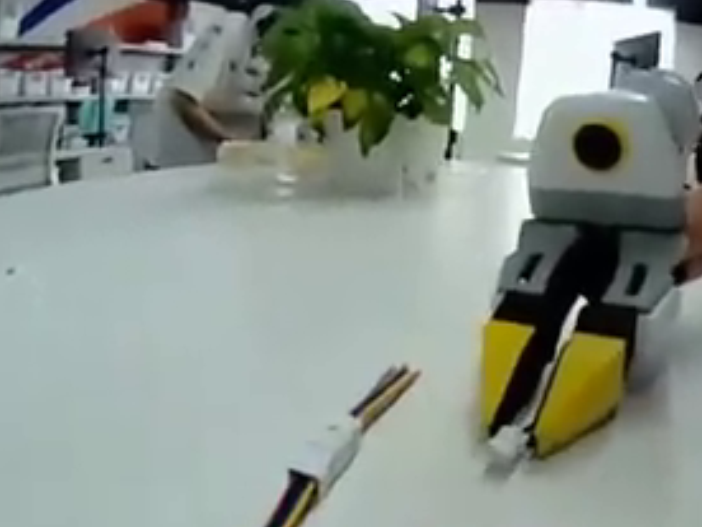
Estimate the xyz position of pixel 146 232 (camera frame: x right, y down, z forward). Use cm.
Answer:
(-21.2, -3.3, 52.1)

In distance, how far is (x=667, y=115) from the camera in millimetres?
206

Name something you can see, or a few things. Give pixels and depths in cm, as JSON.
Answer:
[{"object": "potted plant", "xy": [367, 70], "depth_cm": 72.1}, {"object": "small white connector", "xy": [502, 444], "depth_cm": 16.3}]

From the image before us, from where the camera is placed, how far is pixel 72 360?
0.234 m

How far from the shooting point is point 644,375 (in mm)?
227

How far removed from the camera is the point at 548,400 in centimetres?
16.8

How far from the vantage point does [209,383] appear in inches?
8.65

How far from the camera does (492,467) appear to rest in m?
0.162

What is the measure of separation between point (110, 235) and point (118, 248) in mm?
65

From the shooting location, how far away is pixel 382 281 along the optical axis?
0.374 metres

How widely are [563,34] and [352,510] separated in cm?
577.3

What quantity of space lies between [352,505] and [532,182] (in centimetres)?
17.2

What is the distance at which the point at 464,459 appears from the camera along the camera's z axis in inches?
6.61

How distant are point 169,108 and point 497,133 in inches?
171.94

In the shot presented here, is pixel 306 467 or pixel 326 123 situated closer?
pixel 306 467

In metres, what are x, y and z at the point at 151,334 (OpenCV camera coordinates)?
(-0.107, 0.035, 0.267)

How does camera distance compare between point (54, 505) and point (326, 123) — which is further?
point (326, 123)

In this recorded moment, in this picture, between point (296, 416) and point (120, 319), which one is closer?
point (296, 416)
